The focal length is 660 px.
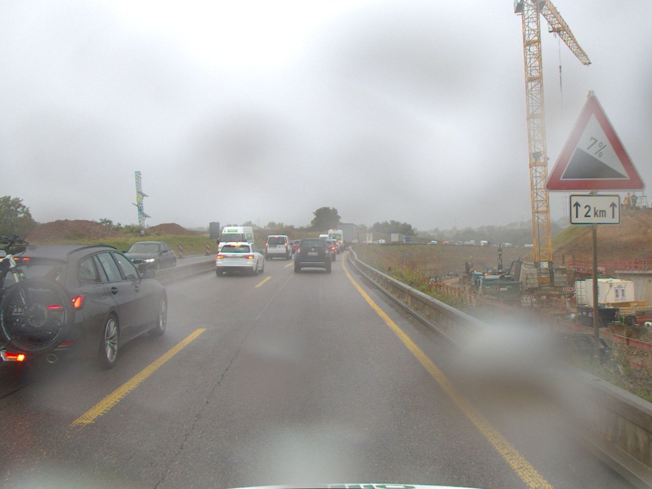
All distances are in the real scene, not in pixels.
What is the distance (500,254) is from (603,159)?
1.50 metres

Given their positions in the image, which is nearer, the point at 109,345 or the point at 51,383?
the point at 51,383

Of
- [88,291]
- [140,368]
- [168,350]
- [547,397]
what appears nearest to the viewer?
[88,291]

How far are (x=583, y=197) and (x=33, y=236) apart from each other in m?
5.65

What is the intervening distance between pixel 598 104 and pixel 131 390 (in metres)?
5.80

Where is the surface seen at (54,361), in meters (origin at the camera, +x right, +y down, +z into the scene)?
(-2.63, 1.08, 6.38)

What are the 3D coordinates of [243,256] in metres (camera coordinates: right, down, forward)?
(-3.46, 0.48, 27.43)

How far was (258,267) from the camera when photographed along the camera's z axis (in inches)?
1086

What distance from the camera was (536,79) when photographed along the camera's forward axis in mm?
7226

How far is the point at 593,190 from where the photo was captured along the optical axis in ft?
23.8

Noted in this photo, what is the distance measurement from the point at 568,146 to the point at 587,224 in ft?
2.76

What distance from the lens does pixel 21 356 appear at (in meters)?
5.94

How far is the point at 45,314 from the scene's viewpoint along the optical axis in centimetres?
608

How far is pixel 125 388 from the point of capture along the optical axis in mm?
6892

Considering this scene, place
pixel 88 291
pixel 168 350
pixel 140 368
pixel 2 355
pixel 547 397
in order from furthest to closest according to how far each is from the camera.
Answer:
1. pixel 168 350
2. pixel 140 368
3. pixel 547 397
4. pixel 88 291
5. pixel 2 355

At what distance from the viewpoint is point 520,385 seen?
23.7ft

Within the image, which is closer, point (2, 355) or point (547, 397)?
point (2, 355)

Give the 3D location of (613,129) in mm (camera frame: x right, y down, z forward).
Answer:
(3180, -1213, 7273)

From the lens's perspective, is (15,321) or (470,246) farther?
(470,246)

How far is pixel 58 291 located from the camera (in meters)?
6.17

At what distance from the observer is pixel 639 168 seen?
7.27m

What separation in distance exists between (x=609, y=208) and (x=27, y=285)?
601 centimetres

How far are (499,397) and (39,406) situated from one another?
15.7 ft
